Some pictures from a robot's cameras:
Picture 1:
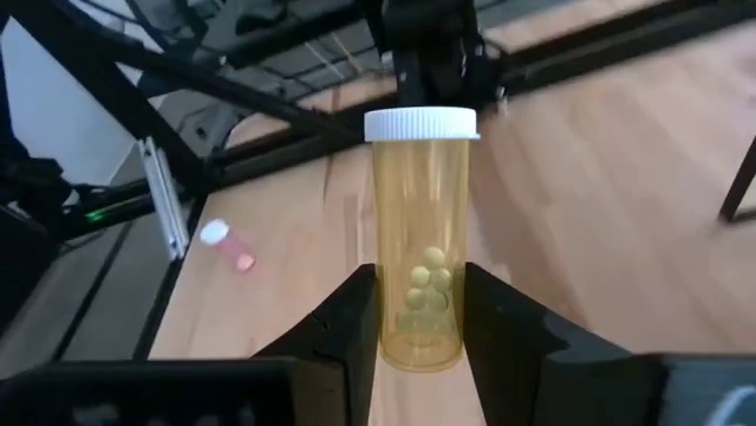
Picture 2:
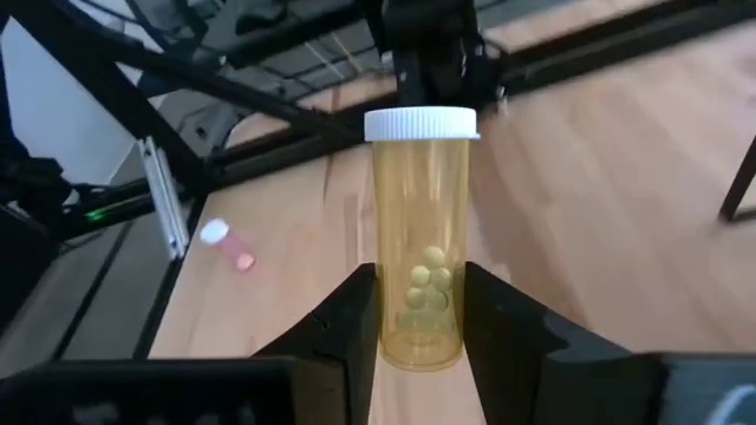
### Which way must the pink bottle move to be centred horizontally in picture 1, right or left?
right

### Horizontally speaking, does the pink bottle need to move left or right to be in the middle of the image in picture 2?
right

